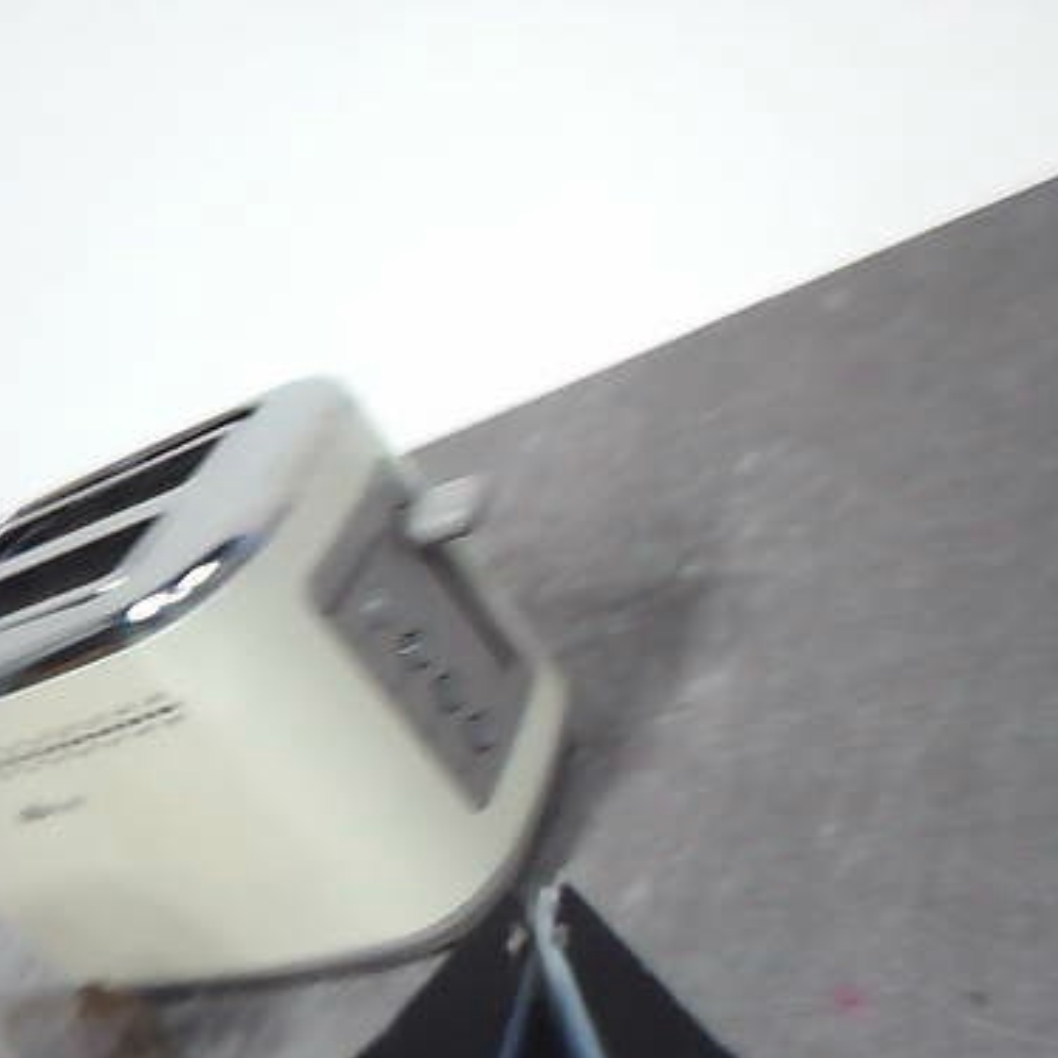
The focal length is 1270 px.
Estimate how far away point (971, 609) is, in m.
0.466
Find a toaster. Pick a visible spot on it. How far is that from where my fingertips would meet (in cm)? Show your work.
Where the fingertips would meet: at (550, 981), depth ≈ 12.3 cm
Toaster: at (219, 719), depth ≈ 39.8 cm
Forward = object depth − fingertip depth = 39.8 − 12.3 = 27.5 cm
Right of the fingertips ≈ -10.1 cm
Down from the fingertips ≈ -1.5 cm
Straight-line distance = √(forward² + right² + down²) = √(27.5² + (-10.1)² + (-1.5)²) = 29.3 cm
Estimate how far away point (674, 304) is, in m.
0.800
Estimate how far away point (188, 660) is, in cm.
38.6
